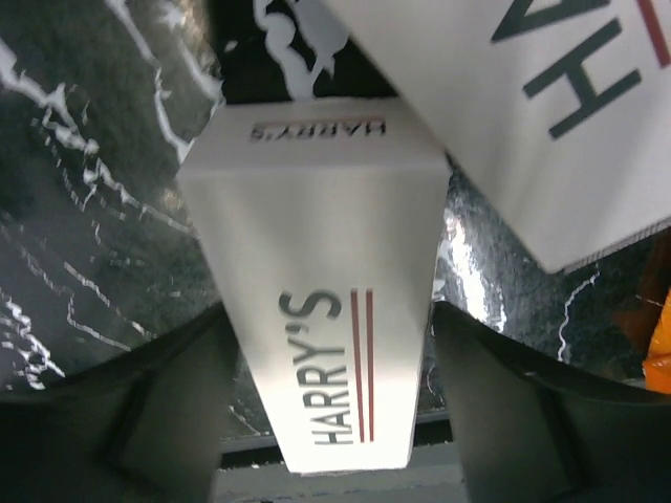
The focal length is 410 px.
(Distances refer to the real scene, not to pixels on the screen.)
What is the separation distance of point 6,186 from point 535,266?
178mm

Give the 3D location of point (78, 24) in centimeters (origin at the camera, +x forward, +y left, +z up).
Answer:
(9.5, 6.1, 5.4)

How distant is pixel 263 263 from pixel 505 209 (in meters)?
0.056

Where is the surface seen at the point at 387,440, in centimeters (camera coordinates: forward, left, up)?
(16.8, -2.0, -7.6)

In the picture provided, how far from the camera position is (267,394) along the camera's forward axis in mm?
143

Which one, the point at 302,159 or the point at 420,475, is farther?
the point at 420,475

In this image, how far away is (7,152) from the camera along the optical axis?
119mm

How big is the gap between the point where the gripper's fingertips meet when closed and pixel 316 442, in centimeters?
6.2

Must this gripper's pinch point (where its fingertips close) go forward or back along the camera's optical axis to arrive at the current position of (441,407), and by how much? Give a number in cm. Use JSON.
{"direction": "forward", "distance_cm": 7.4}

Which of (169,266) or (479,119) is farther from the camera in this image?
(169,266)

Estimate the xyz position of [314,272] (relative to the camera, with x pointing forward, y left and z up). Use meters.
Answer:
(0.099, 0.006, -0.004)

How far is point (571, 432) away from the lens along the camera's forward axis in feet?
0.197

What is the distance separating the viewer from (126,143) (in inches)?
4.57

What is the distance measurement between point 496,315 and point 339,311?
8.7 centimetres

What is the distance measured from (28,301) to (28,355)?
4.7 centimetres

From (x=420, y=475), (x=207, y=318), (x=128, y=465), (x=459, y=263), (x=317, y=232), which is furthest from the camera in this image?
(x=420, y=475)

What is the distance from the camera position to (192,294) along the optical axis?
16.1cm

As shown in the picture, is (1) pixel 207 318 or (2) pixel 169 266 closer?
(1) pixel 207 318

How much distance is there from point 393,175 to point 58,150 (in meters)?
0.101

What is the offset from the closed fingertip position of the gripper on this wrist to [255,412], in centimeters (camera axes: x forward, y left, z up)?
(8.3, 4.6, -6.9)

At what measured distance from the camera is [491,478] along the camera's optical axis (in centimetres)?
9.3

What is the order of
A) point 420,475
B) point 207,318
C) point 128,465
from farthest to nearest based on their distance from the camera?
point 420,475
point 207,318
point 128,465

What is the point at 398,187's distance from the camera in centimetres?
8.1

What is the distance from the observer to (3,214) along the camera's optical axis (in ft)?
0.442

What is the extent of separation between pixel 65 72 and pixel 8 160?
0.039 metres

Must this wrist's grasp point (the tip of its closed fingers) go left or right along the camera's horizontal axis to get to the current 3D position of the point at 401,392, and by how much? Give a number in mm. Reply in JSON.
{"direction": "right", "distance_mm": 23}

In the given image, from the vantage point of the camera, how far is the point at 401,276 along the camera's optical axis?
98 millimetres
